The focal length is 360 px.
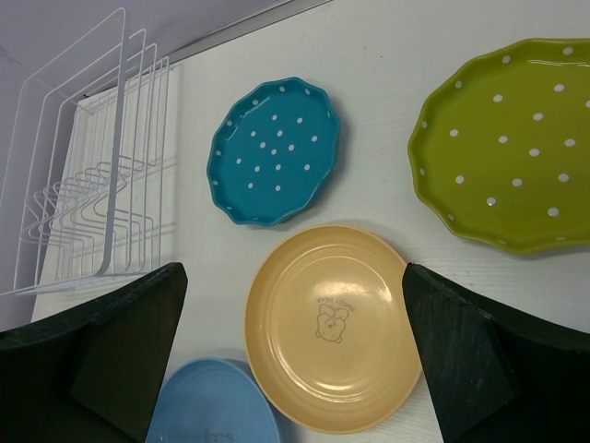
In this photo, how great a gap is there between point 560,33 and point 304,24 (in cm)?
30.1

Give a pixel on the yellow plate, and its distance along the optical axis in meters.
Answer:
[334, 329], 0.374 meters

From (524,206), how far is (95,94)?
0.81 meters

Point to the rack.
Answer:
(101, 198)

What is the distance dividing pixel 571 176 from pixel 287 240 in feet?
0.87

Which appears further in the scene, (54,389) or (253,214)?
(253,214)

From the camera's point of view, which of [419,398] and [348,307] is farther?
[348,307]

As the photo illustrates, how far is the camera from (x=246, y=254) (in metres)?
0.46

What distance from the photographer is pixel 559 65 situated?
0.32 m

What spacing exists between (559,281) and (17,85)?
0.95 m

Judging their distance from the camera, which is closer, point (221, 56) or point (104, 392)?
point (104, 392)

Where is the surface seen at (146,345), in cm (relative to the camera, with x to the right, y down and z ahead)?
(-4.5, 3.9, 11.1)

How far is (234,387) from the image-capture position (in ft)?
1.36

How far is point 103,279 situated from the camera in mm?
599

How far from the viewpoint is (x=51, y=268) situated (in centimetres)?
69.3

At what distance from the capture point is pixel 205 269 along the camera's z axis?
1.603 ft

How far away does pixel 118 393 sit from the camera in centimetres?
9.5

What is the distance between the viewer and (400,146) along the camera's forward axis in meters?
0.39

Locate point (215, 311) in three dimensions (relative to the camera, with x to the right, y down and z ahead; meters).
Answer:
(-0.098, 0.117, 0.464)
